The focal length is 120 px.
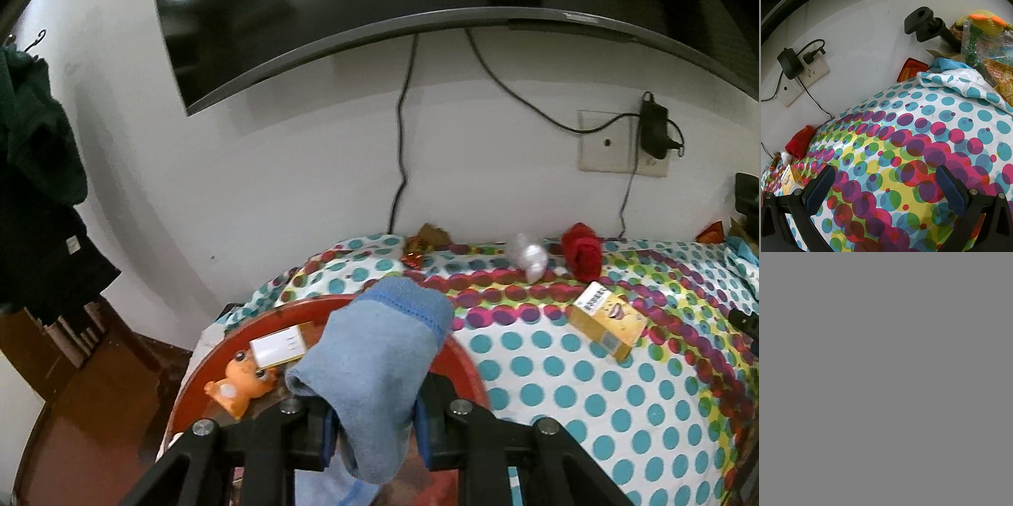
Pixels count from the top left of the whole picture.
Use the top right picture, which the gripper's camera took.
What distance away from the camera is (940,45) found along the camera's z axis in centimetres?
25.1

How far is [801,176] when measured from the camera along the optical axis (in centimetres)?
20.0

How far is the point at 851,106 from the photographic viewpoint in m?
0.310

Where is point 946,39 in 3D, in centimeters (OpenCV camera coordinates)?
(14.1, -20.6, 19.9)

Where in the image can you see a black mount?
[926,27]

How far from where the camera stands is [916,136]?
0.520 ft

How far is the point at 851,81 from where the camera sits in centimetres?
27.0

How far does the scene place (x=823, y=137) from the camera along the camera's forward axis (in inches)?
10.45

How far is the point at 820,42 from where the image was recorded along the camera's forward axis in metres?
0.188

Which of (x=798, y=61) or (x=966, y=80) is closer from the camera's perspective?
(x=966, y=80)

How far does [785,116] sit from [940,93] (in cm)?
40.7

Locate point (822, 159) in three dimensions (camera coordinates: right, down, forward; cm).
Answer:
(-12.8, 6.6, 20.6)

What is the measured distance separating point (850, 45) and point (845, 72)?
0.068 meters

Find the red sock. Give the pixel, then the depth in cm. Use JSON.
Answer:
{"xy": [800, 141], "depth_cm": 24.7}

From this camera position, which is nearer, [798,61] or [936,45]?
[798,61]

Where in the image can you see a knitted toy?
[988,25]

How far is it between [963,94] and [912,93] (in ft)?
0.342

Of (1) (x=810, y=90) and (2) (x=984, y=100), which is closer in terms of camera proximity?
(2) (x=984, y=100)

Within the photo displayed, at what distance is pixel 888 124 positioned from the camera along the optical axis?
0.200 metres

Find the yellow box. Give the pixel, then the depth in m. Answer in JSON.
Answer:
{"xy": [790, 179], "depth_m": 0.161}

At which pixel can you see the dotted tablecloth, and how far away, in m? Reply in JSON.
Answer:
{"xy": [905, 155], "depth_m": 0.146}

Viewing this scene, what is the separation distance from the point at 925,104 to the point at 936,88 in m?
0.057
